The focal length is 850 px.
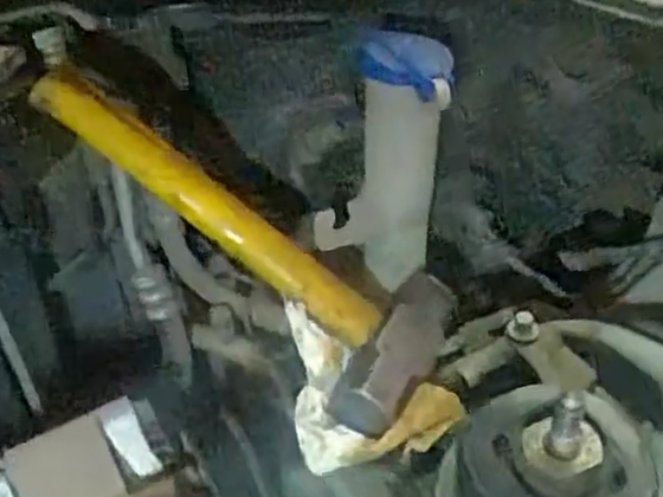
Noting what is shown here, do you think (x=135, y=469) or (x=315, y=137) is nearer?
(x=135, y=469)

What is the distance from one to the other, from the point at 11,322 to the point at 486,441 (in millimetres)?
451

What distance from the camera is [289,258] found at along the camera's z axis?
0.502 meters

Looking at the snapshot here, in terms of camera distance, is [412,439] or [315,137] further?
[315,137]

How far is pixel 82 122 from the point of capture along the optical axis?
19.30 inches

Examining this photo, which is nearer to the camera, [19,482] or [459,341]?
[19,482]

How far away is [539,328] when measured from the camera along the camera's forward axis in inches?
18.78

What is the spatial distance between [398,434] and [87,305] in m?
0.376

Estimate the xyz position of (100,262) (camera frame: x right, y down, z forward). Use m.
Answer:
(-0.197, 0.012, 0.730)

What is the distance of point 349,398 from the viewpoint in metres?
0.489

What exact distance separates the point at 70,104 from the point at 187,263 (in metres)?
0.148

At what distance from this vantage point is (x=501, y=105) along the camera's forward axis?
51.5 centimetres

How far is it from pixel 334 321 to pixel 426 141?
0.120 metres

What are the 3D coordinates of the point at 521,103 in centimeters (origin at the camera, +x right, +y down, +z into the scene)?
(11.4, -8.7, 51.1)

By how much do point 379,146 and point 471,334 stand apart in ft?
0.433

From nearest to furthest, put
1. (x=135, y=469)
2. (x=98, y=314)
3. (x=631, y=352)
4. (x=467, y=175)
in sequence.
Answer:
(x=631, y=352) < (x=135, y=469) < (x=467, y=175) < (x=98, y=314)

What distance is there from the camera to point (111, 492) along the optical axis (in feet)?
1.531

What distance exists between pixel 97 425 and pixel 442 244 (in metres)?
0.243

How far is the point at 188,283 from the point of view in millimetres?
594

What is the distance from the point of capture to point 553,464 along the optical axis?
363 mm

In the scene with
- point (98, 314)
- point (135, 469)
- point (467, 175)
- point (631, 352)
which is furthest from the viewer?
point (98, 314)

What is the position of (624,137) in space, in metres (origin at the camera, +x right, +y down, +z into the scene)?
(0.177, -0.067, 0.513)

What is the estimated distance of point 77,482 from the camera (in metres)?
0.472
